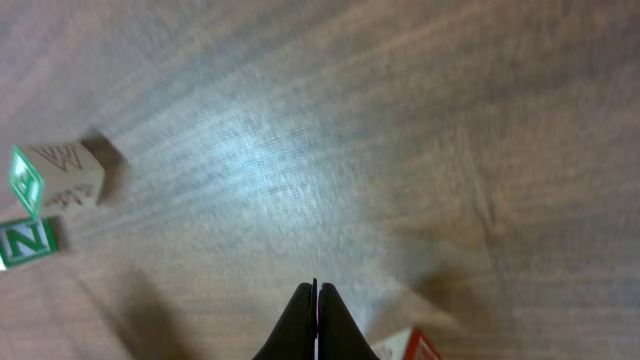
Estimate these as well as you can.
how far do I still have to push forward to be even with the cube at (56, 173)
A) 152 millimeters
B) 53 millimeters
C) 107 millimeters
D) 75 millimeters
D
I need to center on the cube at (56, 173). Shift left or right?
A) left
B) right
A
